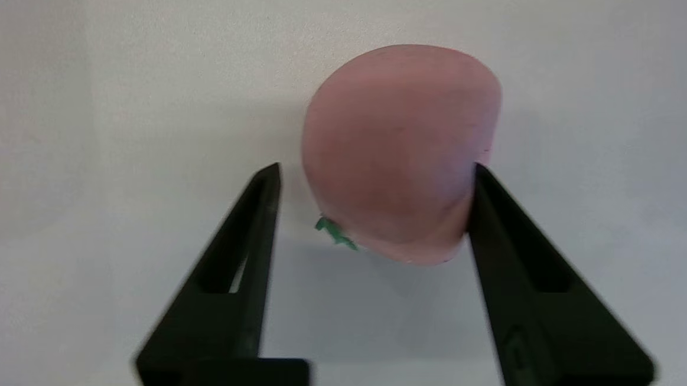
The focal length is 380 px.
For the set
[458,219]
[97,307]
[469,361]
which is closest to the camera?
[458,219]

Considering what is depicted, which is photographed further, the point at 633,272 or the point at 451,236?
the point at 633,272

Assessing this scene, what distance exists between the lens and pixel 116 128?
13.6 centimetres

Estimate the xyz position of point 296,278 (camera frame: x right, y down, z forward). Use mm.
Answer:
(-19, 34, 153)

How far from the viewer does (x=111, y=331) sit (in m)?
0.150

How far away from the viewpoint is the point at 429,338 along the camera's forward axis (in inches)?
6.45

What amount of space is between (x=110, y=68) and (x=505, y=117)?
148mm

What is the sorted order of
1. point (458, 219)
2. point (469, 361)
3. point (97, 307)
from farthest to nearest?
point (469, 361) > point (97, 307) > point (458, 219)

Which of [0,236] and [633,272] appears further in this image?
[633,272]

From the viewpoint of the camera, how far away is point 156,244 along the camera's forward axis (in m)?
0.145

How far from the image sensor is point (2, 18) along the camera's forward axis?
0.126m

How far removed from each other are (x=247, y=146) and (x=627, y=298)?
175 millimetres

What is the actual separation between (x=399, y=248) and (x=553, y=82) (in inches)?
3.54

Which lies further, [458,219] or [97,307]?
[97,307]

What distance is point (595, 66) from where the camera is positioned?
15.0 cm

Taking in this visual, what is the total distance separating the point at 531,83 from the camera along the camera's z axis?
14.9 centimetres

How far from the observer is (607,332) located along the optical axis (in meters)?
0.078

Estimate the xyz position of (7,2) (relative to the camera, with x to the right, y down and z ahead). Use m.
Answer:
(-0.115, -0.065, 0.126)

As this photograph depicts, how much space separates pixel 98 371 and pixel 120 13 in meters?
0.140

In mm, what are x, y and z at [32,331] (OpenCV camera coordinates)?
(-123, 55, 146)

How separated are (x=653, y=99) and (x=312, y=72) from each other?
136 millimetres

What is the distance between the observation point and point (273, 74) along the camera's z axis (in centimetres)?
13.9

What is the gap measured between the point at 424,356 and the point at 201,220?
0.110m
